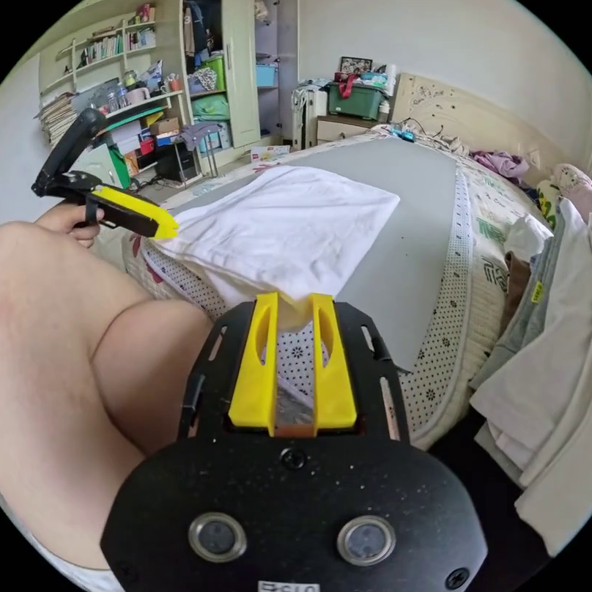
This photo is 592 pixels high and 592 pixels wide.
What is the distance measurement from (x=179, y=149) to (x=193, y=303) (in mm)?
1866

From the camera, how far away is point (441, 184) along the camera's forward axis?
49.3 centimetres

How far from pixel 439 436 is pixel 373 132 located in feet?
5.487

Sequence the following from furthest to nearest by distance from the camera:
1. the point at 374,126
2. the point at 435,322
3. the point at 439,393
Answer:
the point at 374,126, the point at 435,322, the point at 439,393

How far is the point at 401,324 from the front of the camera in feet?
0.640

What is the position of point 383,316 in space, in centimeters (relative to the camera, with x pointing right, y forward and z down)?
(9.1, 20.1, 2.1)

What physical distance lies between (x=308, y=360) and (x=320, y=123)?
6.717ft

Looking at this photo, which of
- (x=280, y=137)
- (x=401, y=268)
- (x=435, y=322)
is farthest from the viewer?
(x=280, y=137)

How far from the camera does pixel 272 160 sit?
547 mm

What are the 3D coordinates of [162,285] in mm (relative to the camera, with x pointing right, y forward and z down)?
(-183, 248, -15)

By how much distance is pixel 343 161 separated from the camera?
1.734ft

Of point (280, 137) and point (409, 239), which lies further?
point (280, 137)

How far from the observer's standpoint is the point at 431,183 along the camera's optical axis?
1.572ft

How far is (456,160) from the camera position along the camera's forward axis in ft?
2.916

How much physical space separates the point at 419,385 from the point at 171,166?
227.0 centimetres

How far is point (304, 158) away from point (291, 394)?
2.039ft

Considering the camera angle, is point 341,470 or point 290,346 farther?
point 290,346

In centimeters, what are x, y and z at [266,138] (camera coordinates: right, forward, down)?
(-36.9, 212.6, -196.9)

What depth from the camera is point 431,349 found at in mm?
178

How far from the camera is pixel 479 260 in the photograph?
280mm

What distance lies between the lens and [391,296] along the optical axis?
21.8 centimetres

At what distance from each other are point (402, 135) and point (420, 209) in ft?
4.477
